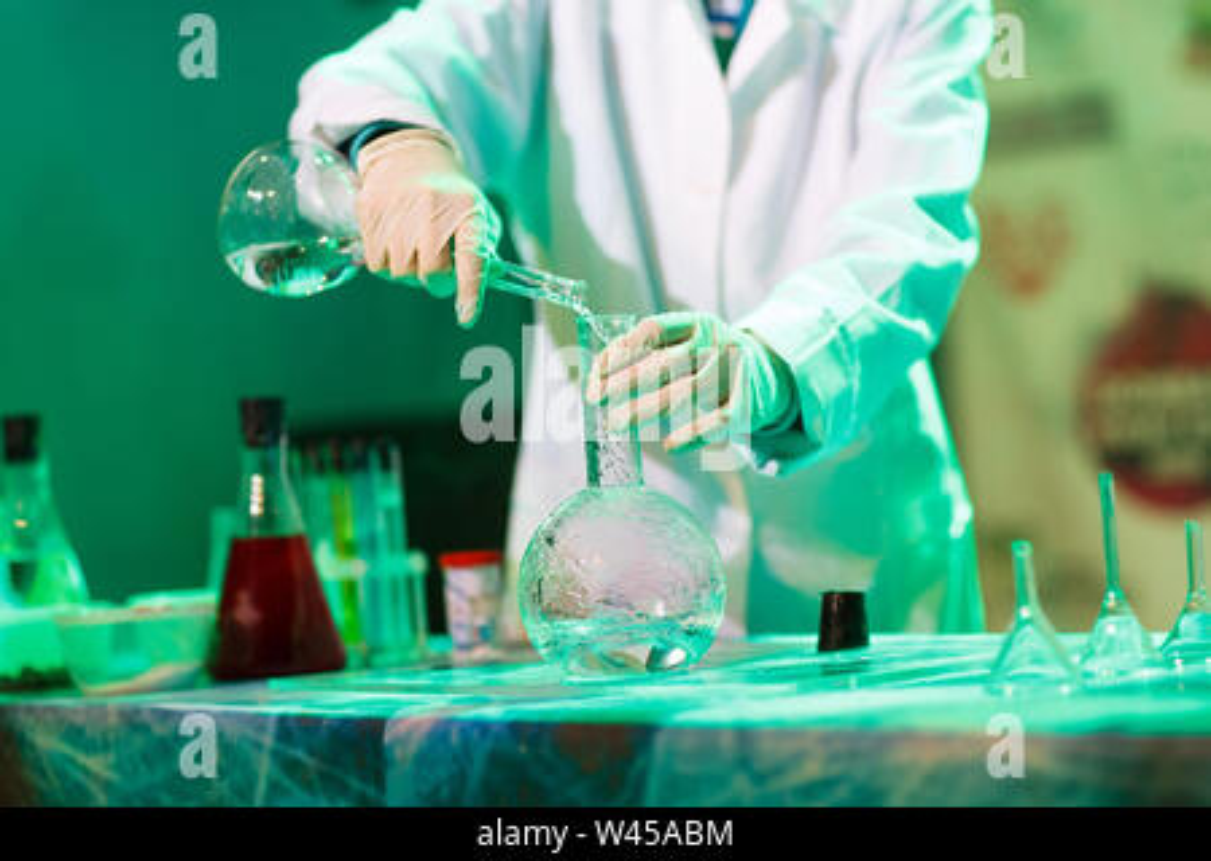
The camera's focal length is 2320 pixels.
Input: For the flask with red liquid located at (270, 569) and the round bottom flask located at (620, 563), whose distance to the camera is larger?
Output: flask with red liquid
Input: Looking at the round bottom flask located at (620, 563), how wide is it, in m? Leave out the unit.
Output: 0.14
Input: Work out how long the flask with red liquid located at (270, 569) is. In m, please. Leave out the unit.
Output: 0.23
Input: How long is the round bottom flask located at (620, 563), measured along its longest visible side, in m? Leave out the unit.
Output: 0.25
